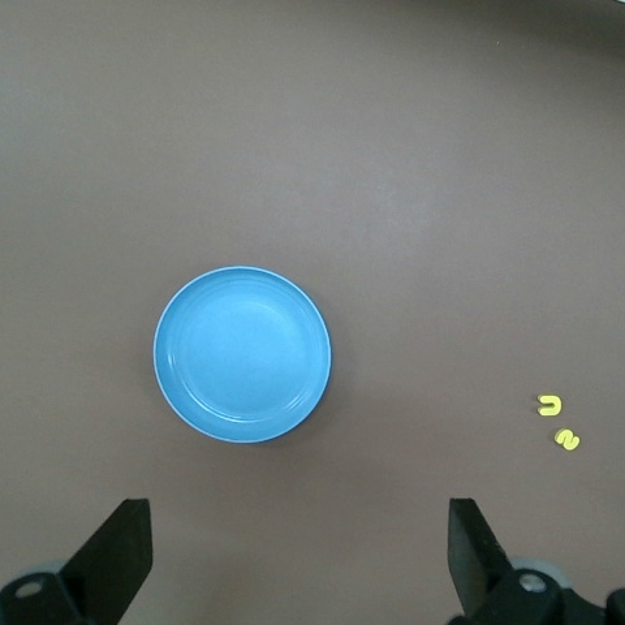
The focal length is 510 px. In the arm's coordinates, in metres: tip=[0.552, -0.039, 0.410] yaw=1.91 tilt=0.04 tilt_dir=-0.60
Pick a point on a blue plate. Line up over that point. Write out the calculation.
Blue plate: at (244, 354)
Where the gripper would land: (335, 332)
Offset right in the image ~ -0.105 m
Offset up in the image ~ -0.023 m
Image right, in the arm's axes = (cos(yaw), sin(yaw)) = (cos(1.91), sin(1.91)) = (-0.333, 0.943)
Image up, in the arm's axes = (-sin(yaw), cos(yaw)) = (-0.943, -0.333)
Move = offset right * image right + offset up * image up = -0.105 * (-0.333, 0.943) + (-0.023) * (-0.943, -0.333) = (0.057, -0.091) m
Target = tip + move = (0.552, -0.039) + (0.057, -0.091) = (0.609, -0.130) m
Length of the move = sqrt(0.057**2 + (-0.091)**2) = 0.107 m
Already lined up (within 0.02 m)? 0.107 >= 0.02, so no
